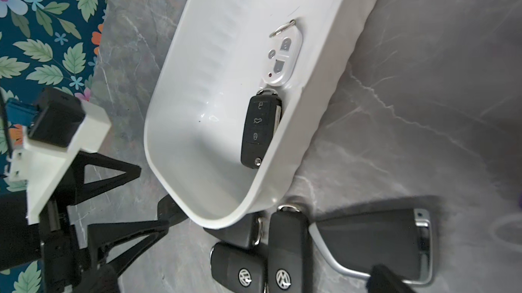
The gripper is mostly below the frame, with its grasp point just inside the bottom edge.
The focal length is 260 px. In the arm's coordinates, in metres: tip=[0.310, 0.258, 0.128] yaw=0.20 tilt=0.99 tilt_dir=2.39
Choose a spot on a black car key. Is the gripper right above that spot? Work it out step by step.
Black car key: pixel (237, 267)
Going straight down, the gripper lands at: (340, 251)
Error right in the image ≈ -0.086 m
Error up in the image ≈ -0.019 m
Image right, in the arm's axes = (cos(yaw), sin(yaw)) = (cos(0.20), sin(0.20)) = (0.980, 0.199)
Image up, in the arm's axes = (-sin(yaw), cos(yaw)) = (-0.199, 0.980)
Move = error right × image right + error up × image up = -0.086 × (0.980, 0.199) + (-0.019) × (-0.199, 0.980) = (-0.080, -0.036) m
Goal = tip + move = (0.310, 0.258) + (-0.080, -0.036) = (0.230, 0.222) m
Distance to move = √((-0.080)² + (-0.036)²) = 0.088 m
Lined up (within 0.02 m)? 0.088 ≥ 0.02, so no
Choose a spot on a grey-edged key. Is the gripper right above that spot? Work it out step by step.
Grey-edged key: pixel (242, 235)
Going straight down, the gripper lands at: (340, 251)
Error right in the image ≈ -0.081 m
Error up in the image ≈ 0.005 m
Image right, in the arm's axes = (cos(yaw), sin(yaw)) = (cos(0.20), sin(0.20)) = (0.980, 0.199)
Image up, in the arm's axes = (-sin(yaw), cos(yaw)) = (-0.199, 0.980)
Move = error right × image right + error up × image up = -0.081 × (0.980, 0.199) + 0.005 × (-0.199, 0.980) = (-0.080, -0.011) m
Goal = tip + move = (0.310, 0.258) + (-0.080, -0.011) = (0.230, 0.247) m
Distance to move = √((-0.080)² + (-0.011)²) = 0.081 m
Lined up (within 0.02 m)? 0.081 ≥ 0.02, so no
